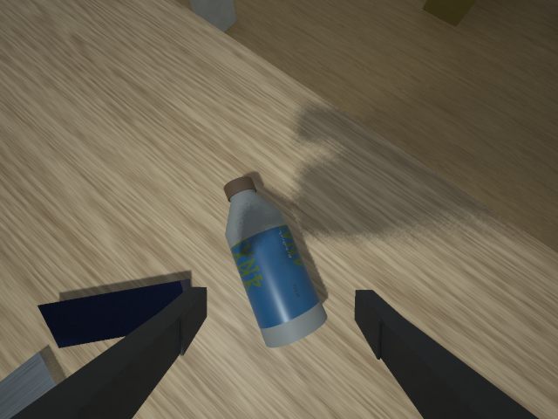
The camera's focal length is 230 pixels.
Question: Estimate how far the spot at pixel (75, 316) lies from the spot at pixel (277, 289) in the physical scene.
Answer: 0.201 metres

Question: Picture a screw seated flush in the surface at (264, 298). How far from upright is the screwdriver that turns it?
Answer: 27 deg

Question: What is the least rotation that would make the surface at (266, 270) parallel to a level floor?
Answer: 6 deg

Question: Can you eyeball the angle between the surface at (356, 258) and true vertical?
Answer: 90 deg

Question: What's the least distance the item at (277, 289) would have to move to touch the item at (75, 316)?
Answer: 0.055 metres

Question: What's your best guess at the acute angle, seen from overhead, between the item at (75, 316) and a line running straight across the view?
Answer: 10 deg

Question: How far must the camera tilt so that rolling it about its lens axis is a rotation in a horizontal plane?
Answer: 13 deg

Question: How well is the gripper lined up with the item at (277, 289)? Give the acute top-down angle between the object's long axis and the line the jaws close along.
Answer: 66 deg

